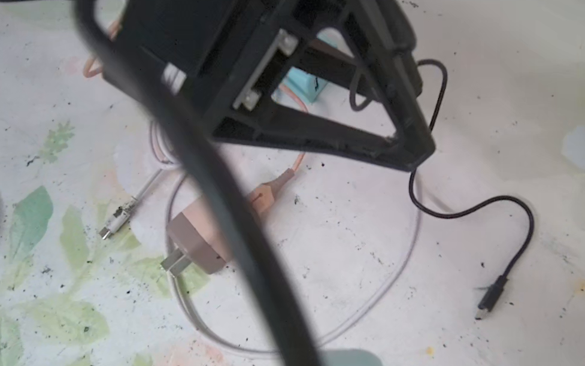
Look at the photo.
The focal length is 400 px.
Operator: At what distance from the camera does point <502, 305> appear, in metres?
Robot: Approximately 0.23 metres
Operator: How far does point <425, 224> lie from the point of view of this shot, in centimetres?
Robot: Approximately 26 centimetres
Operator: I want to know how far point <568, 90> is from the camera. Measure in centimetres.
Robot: Approximately 28 centimetres
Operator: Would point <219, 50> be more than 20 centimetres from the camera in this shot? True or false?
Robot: False
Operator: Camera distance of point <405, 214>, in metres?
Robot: Approximately 0.26 metres
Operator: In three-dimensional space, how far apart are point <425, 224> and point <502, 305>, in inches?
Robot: Approximately 3 inches
